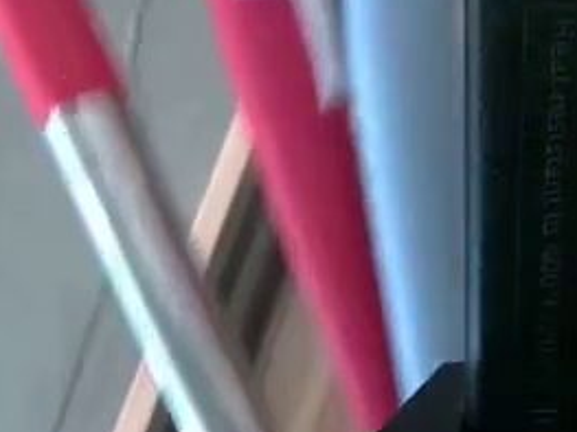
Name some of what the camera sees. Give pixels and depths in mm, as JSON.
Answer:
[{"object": "red whisk", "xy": [80, 130], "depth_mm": 169}, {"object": "grey-blue spatula", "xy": [393, 110], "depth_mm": 118}]

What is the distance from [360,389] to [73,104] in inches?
3.44

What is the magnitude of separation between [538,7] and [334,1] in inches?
2.90

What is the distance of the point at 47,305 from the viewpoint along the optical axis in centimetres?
133.4

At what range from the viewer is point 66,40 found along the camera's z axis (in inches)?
6.73

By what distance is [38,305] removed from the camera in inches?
52.79

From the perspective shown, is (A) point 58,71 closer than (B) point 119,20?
Yes

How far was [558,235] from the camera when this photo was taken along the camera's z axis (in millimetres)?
65

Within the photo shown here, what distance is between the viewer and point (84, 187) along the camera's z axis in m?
0.17

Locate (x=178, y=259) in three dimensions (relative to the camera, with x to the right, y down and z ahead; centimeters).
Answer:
(-2.3, 1.0, 16.4)

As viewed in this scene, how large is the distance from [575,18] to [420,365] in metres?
0.08

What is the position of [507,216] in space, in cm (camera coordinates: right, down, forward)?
(2.1, 0.0, 6.6)

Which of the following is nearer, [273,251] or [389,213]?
[389,213]

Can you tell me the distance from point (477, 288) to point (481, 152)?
1.4 cm

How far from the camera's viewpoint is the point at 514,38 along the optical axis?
62 mm

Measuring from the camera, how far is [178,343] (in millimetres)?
162

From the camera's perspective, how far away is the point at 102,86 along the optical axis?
17.1 cm

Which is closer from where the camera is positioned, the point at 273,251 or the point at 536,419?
the point at 536,419
